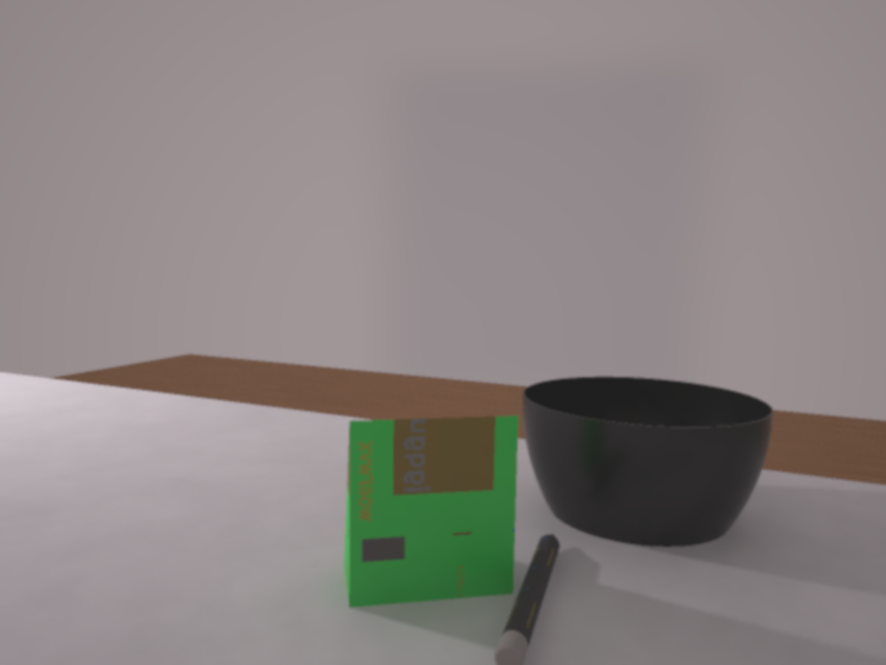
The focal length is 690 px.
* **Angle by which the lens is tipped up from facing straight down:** 83°
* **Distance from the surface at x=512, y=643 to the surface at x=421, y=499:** 85 mm
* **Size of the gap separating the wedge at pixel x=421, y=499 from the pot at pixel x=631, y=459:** 64 mm
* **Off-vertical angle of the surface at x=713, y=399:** 3°
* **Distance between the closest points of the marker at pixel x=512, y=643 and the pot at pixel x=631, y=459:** 24 mm
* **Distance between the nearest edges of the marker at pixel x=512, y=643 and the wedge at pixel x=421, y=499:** 5 mm
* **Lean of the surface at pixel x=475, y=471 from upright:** 0°
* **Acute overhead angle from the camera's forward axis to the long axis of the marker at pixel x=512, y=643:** 17°
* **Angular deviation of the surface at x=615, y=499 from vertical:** 18°
